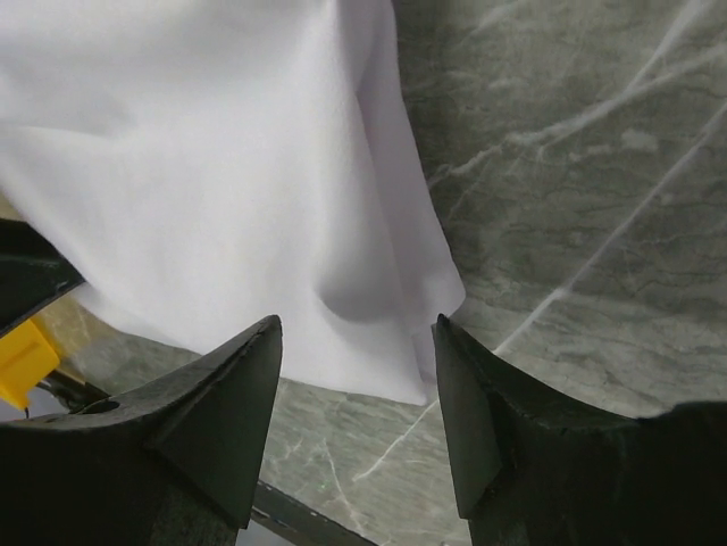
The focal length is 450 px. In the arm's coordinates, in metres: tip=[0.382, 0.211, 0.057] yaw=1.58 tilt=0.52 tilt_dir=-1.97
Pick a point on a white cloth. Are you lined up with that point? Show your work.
White cloth: pixel (210, 152)
Where the gripper would land: (376, 300)
Error right in the image: about -0.074 m
Error up in the image: about 0.038 m
Image right, in the arm's axes = (cos(yaw), sin(yaw)) = (cos(1.58), sin(1.58)) = (-0.009, 1.000)
Image up, in the arm's axes = (-sin(yaw), cos(yaw)) = (-1.000, -0.009)
Move = error right * image right + error up * image up = -0.074 * (-0.009, 1.000) + 0.038 * (-1.000, -0.009) = (-0.037, -0.074) m
New position = tip + move = (0.382, 0.211) + (-0.037, -0.074) = (0.345, 0.137) m
Distance to move = sqrt((-0.037)^2 + (-0.074)^2) = 0.083 m
Lined up (within 0.02 m)? 0.083 >= 0.02, so no
